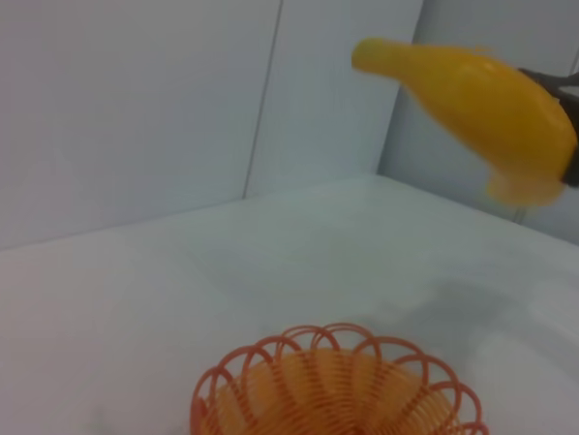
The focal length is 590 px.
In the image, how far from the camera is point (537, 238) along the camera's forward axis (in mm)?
856

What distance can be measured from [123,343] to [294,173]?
0.461 metres

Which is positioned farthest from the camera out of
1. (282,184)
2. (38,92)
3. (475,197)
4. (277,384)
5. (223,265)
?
(475,197)

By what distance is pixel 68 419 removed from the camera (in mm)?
318

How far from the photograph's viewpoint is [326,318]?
48.6cm

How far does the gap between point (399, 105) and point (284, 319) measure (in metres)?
0.651

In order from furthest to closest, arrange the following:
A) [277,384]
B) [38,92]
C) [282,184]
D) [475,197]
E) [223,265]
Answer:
1. [475,197]
2. [282,184]
3. [223,265]
4. [38,92]
5. [277,384]

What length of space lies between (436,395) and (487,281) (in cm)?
32.8

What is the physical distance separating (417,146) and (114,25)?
64.9 cm

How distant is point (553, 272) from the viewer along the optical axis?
72.3 centimetres

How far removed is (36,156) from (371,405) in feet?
1.053

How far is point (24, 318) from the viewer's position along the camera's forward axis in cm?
39.9

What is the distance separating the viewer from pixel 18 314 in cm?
40.2

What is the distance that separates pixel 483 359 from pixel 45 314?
0.335 m

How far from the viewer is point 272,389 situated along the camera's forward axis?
12.66 inches

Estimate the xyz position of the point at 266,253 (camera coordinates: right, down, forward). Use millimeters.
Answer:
(-23, 36, 592)

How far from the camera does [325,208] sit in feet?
2.559

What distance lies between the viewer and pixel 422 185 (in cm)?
103.3

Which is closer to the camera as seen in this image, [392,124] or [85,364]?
[85,364]

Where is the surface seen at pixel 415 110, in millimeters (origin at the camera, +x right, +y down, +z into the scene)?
(215, -182, 1013)

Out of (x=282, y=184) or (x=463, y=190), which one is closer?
(x=282, y=184)

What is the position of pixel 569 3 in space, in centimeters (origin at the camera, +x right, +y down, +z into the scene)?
(40.3, -30.8, 86.4)
